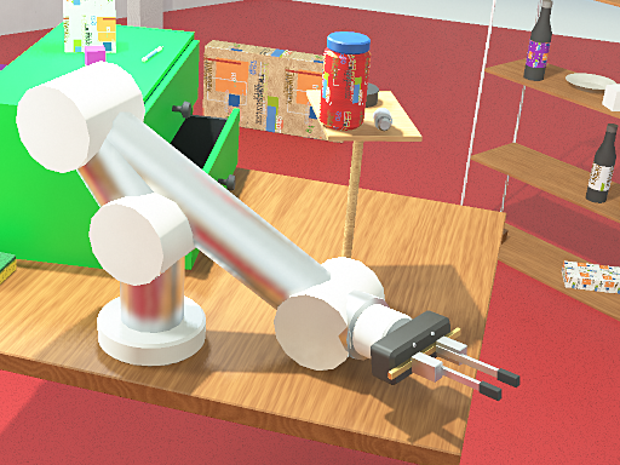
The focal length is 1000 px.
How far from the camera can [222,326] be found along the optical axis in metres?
1.381

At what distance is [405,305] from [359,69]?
1.237 ft

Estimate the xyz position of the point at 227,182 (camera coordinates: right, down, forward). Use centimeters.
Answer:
(-13.8, -8.3, 165.2)

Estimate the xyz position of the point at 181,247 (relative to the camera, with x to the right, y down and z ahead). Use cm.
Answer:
(-16.1, 1.9, 123.7)

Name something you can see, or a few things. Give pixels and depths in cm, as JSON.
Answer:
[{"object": "jar", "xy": [344, 80], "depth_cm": 128.1}]

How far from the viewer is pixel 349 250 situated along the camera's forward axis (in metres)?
1.477

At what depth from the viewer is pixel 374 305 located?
4.140 ft

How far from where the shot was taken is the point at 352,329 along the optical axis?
1.254 meters

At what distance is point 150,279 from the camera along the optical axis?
122.1 centimetres

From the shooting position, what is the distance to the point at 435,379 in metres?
1.172

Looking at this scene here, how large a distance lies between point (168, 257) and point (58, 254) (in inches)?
13.76

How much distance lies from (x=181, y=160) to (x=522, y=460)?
55.50 inches

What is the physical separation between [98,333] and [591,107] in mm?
1918

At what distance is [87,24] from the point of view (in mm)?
1614

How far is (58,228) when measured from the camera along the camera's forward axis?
1.476m
